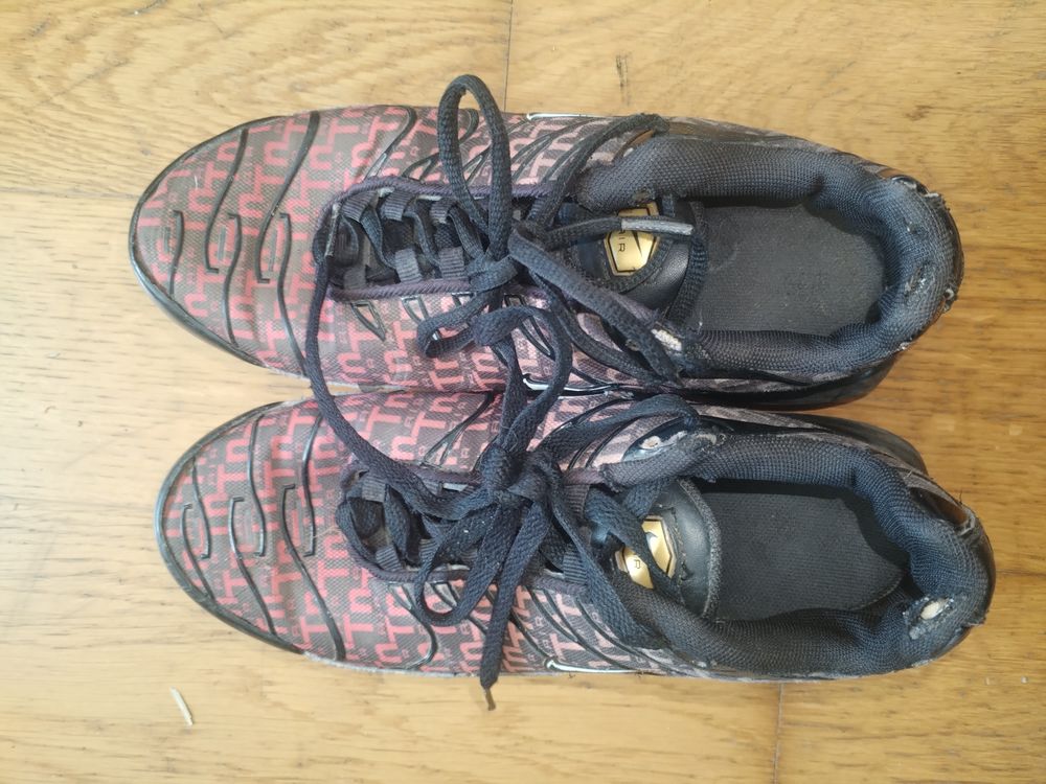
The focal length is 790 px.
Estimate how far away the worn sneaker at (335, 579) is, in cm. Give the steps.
Edge pixels: (154, 527), (991, 543)
True size across the view ≈ 28.2 cm
Size in pixels = sqrt((991 - 154)^2 + (543 - 527)^2) = 837 px
Depth = focal length * true size / size in pixels = 790 * 28.2 / 837 = 26.6 cm
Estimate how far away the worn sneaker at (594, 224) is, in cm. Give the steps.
Edge pixels: (131, 219), (963, 255)
True size across the view ≈ 28.1 cm
Size in pixels = sqrt((963 - 131)^2 + (255 - 219)^2) = 833 px
Depth = focal length * true size / size in pixels = 790 * 28.1 / 833 = 26.6 cm
